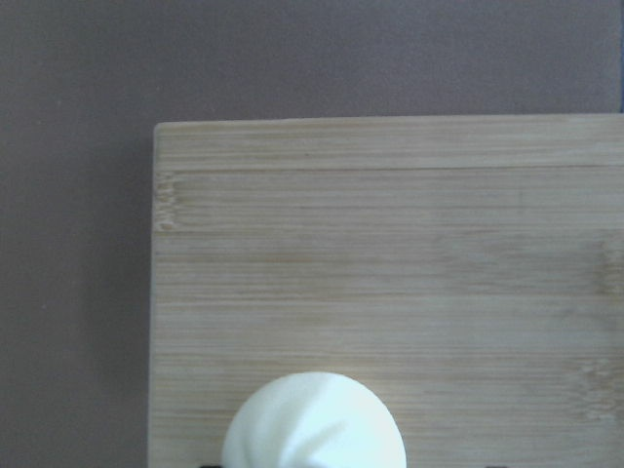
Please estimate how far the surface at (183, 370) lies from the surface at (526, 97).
0.171 m
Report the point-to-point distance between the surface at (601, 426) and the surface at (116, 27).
0.245 m
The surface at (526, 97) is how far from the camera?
0.183 m
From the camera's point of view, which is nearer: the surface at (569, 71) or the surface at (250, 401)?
the surface at (250, 401)
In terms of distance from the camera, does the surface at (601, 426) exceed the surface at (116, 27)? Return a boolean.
false
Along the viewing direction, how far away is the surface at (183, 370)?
0.166 m
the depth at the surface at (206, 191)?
0.169 m
